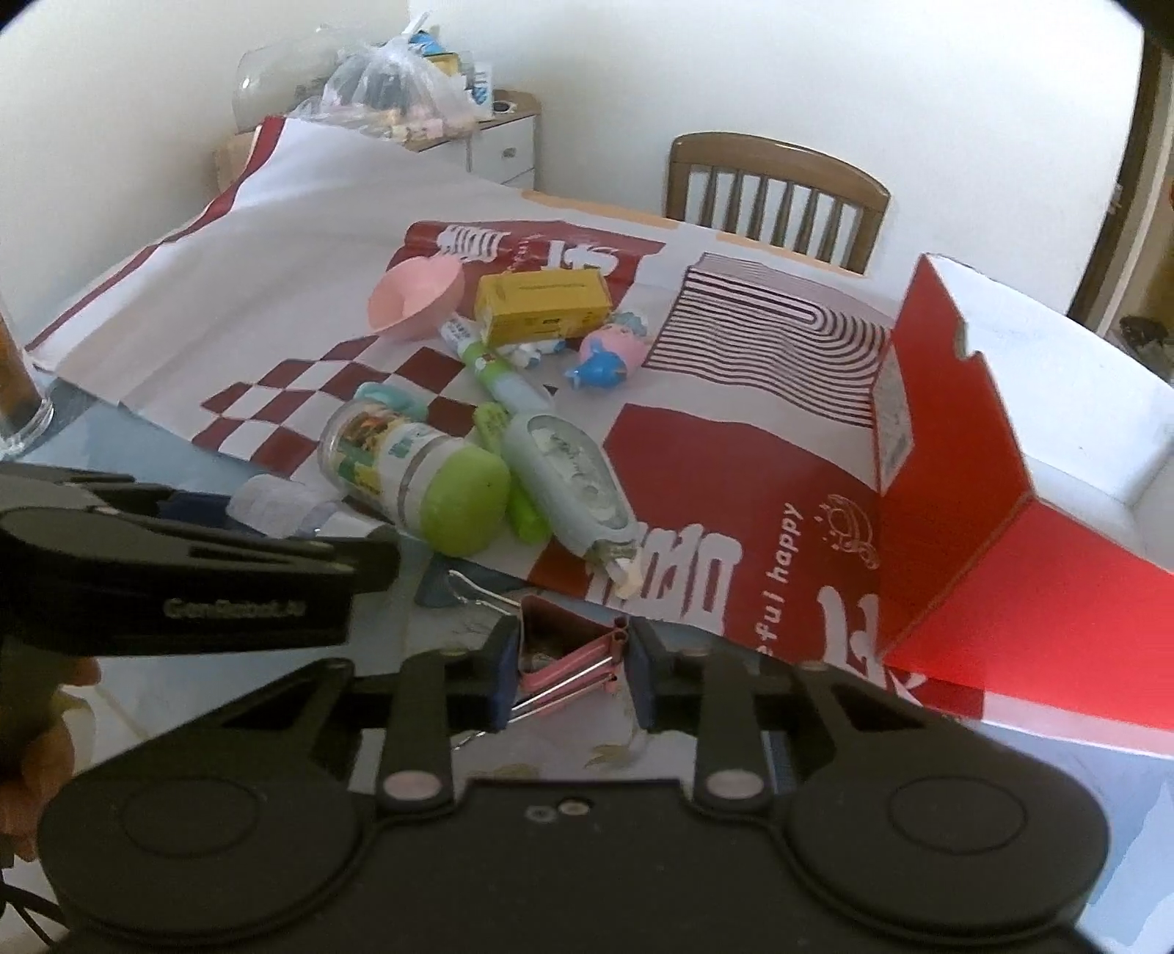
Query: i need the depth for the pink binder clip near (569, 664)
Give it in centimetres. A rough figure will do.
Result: 13 cm
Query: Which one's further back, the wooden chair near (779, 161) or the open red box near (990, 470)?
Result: The wooden chair
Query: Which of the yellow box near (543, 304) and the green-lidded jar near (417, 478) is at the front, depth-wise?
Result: The green-lidded jar
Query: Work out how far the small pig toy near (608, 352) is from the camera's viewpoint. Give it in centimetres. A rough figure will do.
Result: 29 cm
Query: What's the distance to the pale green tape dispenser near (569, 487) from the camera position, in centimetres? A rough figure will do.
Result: 22 cm
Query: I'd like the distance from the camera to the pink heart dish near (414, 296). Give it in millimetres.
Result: 328 mm
